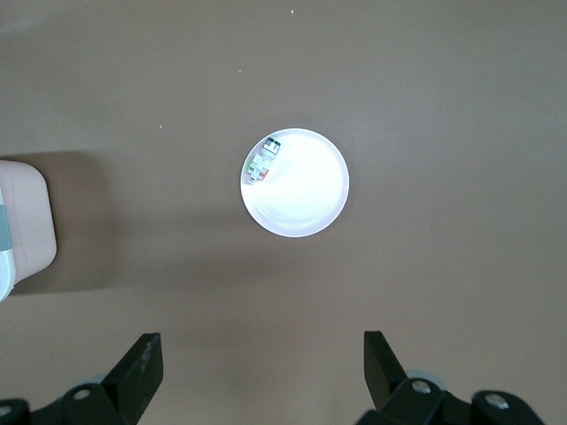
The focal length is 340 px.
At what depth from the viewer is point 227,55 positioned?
576 millimetres

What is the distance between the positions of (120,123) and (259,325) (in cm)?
43.9

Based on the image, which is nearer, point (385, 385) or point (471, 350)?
point (385, 385)

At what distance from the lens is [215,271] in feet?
2.05

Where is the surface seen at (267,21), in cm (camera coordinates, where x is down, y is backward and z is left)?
(-32.0, -56.7, 3.1)

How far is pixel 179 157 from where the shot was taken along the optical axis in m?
0.60

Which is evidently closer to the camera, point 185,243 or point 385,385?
point 385,385

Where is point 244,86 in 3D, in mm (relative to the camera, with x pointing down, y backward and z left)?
(-217, -582, 71)

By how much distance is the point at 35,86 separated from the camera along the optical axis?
0.59 meters

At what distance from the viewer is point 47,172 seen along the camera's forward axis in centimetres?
61.2

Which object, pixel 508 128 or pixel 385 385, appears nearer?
pixel 385 385

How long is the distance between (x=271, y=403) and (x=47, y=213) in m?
0.54

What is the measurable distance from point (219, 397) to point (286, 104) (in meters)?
0.56

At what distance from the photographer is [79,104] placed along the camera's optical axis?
595 mm

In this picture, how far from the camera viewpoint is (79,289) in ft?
2.09

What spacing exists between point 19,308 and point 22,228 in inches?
8.81

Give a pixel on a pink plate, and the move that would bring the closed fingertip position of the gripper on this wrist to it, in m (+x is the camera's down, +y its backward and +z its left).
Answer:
(306, 190), offset (-0.100, -0.435, -0.046)

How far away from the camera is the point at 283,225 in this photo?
605 millimetres
